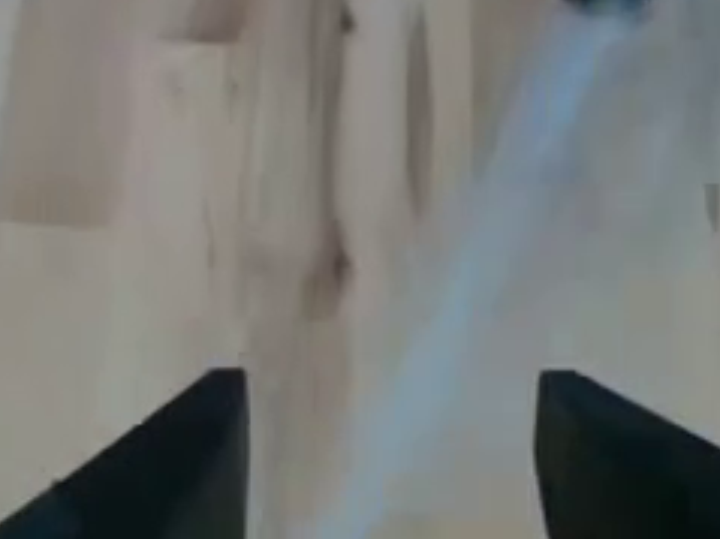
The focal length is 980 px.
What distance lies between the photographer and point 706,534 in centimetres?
7.0

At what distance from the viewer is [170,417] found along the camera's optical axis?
3.58 inches

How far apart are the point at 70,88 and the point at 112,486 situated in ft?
1.064

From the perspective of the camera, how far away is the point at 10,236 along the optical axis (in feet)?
1.141

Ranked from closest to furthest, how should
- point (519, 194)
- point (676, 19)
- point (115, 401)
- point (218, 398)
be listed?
1. point (218, 398)
2. point (115, 401)
3. point (519, 194)
4. point (676, 19)

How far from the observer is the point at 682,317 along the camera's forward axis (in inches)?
14.14

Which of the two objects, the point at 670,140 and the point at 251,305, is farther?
the point at 670,140

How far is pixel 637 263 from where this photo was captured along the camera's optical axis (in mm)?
365

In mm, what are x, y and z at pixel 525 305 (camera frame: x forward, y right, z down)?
(355, 59, 13)

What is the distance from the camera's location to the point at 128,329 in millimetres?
339

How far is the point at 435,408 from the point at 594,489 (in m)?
0.253

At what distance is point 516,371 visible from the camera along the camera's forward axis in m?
0.346

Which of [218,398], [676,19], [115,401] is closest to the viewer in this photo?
[218,398]

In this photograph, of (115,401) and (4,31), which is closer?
(115,401)

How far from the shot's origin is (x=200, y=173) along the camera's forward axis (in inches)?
14.33

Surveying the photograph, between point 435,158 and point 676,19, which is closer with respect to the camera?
point 435,158

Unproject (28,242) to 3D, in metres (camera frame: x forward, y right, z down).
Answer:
(0.347, -0.121, -0.010)

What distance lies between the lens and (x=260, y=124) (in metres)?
0.374

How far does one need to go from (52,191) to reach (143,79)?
5.8 centimetres

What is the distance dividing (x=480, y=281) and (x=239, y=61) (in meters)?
0.129

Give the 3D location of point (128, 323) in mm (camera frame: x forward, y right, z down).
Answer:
(339, -82, 19)

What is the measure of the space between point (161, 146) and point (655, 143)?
0.191 metres

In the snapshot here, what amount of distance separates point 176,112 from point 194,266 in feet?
0.212
